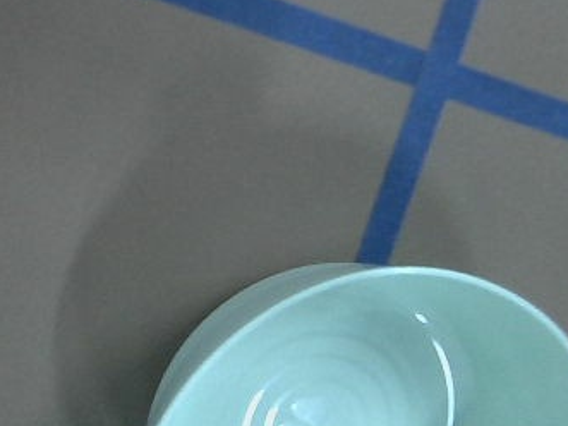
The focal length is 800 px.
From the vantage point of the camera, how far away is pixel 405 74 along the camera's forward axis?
0.21 meters

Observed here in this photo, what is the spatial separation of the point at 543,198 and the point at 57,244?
13.5cm

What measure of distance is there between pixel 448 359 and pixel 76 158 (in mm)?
114

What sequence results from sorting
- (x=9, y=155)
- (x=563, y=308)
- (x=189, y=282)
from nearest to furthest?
(x=9, y=155) < (x=189, y=282) < (x=563, y=308)

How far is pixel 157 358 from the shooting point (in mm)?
211

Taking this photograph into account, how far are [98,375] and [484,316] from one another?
0.10 metres

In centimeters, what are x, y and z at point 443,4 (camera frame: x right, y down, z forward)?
(4.2, -5.5, 21.2)

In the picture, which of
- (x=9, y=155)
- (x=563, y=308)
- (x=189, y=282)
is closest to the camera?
(x=9, y=155)

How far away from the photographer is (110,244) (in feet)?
0.66

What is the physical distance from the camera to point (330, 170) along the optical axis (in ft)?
0.70

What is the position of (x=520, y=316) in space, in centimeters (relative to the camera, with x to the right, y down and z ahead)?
(5.4, 2.3, 19.1)

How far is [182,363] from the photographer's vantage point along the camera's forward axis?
0.626 feet

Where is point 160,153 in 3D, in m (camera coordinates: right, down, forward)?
(-0.031, -0.015, 0.199)

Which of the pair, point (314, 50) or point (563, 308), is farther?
point (563, 308)

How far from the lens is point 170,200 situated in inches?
7.97

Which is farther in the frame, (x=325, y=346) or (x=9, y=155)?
(x=325, y=346)

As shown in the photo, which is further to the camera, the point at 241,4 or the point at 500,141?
the point at 500,141

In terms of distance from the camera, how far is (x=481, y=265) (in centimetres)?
23.2

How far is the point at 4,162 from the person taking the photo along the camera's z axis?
18.9cm

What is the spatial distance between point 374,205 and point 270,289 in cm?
4.2

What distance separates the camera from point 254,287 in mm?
203

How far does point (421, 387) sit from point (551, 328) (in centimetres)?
5.0

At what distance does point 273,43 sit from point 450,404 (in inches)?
4.37
